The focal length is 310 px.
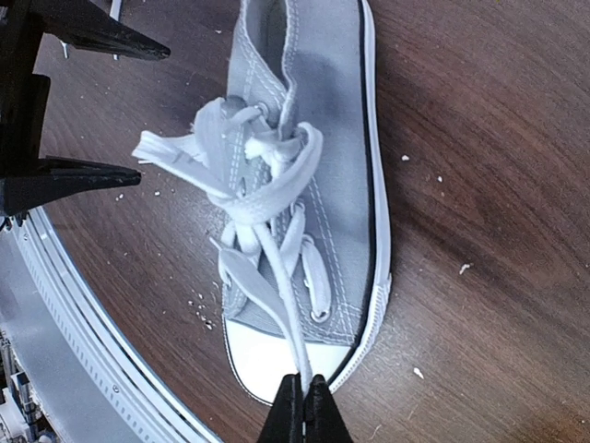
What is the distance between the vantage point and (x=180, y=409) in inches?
9.72

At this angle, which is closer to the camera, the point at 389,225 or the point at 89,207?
the point at 389,225

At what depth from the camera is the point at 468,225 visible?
14.8 cm

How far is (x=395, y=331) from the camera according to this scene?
0.17 metres

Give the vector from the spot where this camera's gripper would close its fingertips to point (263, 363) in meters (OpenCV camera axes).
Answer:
(-0.020, 0.019, 0.057)

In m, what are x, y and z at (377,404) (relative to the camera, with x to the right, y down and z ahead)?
(0.050, 0.120, 0.174)

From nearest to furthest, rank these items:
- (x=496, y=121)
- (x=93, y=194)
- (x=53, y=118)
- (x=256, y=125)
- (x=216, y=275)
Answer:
(x=256, y=125) < (x=496, y=121) < (x=216, y=275) < (x=93, y=194) < (x=53, y=118)

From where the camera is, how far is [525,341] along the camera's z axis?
137 mm

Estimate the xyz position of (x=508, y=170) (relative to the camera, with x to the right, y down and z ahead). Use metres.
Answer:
(0.109, -0.026, 0.137)

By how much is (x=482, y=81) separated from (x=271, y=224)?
134 mm

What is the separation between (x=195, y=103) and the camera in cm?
20.8

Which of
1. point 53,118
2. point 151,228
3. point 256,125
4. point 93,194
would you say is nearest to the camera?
point 256,125

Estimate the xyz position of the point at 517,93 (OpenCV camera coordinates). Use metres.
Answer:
(0.117, -0.067, 0.130)

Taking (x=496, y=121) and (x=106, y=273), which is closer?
(x=496, y=121)

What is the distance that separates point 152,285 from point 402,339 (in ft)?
0.65

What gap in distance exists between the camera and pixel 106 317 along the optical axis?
27.7 centimetres

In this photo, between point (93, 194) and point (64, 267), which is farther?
point (64, 267)

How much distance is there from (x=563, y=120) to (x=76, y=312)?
1.595 ft

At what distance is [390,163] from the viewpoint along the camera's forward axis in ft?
0.53

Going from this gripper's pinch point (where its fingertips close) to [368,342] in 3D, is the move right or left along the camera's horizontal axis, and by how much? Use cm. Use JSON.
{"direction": "right", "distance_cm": 3.3}

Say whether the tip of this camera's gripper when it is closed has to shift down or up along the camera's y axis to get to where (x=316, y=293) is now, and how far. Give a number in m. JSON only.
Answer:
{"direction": "up", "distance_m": 0.022}

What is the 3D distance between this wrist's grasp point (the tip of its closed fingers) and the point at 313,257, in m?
0.06

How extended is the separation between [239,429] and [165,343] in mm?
98

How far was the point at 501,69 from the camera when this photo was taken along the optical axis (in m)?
0.13

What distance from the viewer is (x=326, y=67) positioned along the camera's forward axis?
13.2 cm

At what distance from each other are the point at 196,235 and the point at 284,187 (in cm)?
12.6

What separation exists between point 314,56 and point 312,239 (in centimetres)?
8.4
